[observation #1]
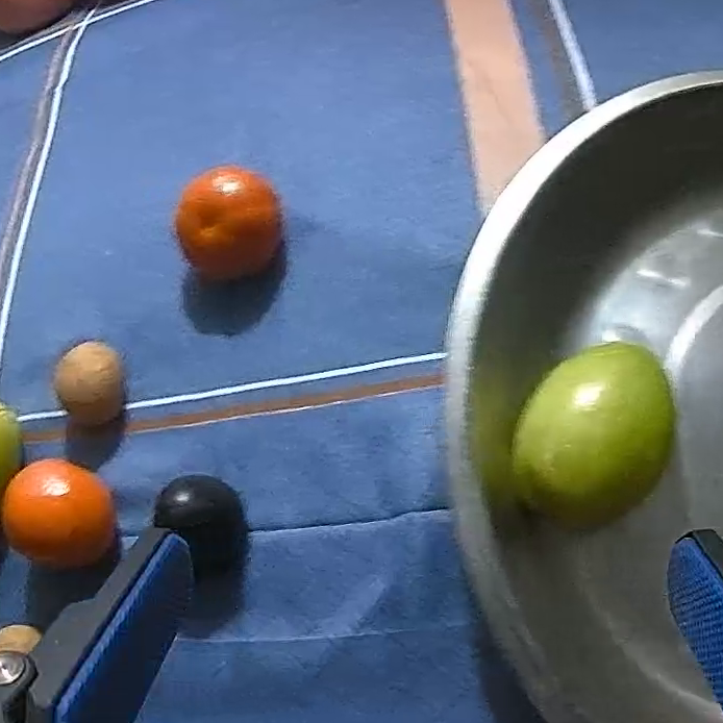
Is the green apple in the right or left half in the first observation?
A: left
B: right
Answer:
B: right
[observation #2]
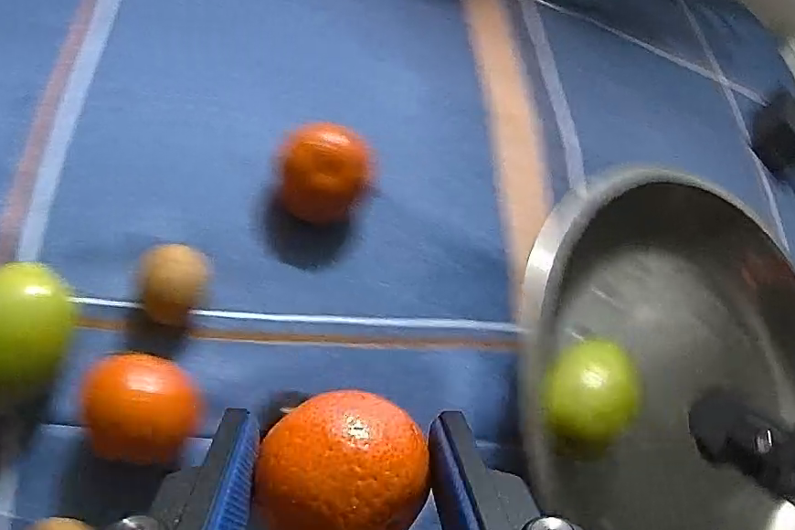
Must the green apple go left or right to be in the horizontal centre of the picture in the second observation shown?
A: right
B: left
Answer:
A: right
